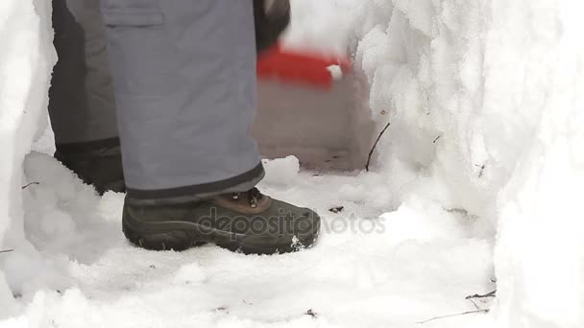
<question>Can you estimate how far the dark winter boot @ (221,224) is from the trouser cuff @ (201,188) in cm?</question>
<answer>Approx. 8 centimeters</answer>
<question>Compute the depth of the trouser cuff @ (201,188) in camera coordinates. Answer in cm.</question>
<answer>Approx. 166 centimeters</answer>
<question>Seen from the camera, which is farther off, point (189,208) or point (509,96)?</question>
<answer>Point (189,208)</answer>
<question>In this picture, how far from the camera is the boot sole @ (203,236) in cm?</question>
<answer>Approx. 171 centimeters</answer>
